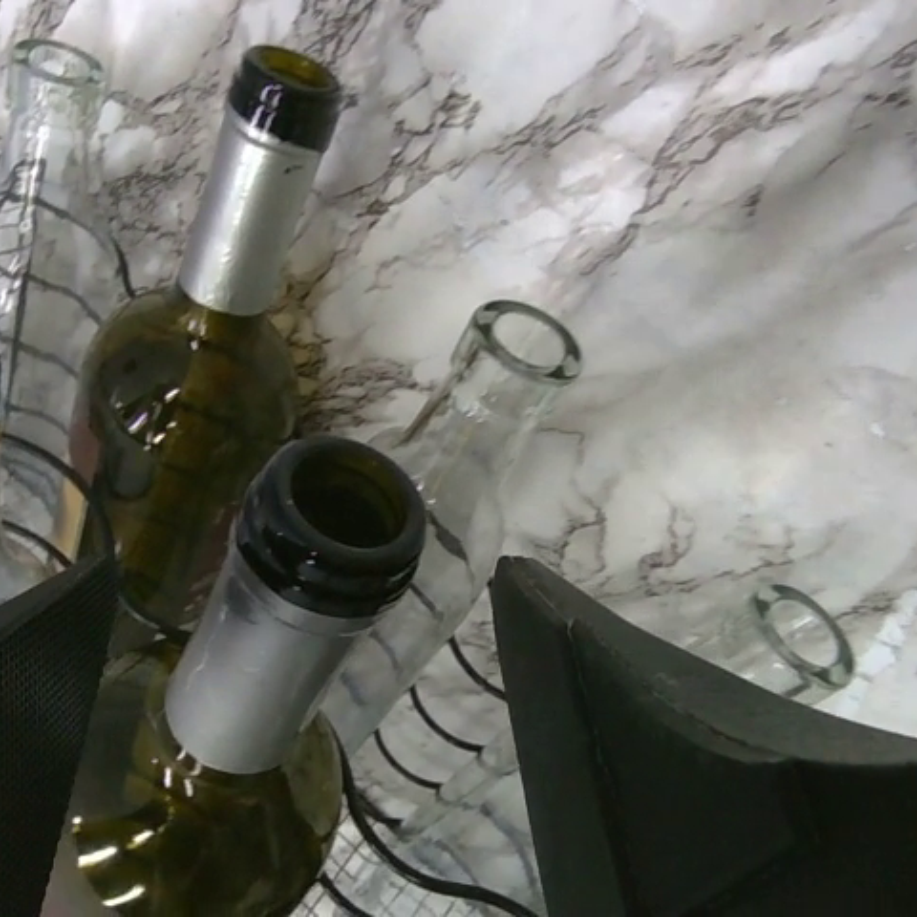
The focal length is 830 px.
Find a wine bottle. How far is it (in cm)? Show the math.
Position in the image: (184, 409)
Opposite edges: (141, 296), (295, 376)
Size in pixels = √((295 − 141)² + (376 − 296)²) = 174 px
Real size ≈ 5.6 cm
Distance from the camera = focal length × real size ÷ size in pixels = 830 × 5.6 ÷ 174 = 26.7 cm
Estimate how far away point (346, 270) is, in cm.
28.6
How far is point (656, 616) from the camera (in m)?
0.28
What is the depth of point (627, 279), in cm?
23.3
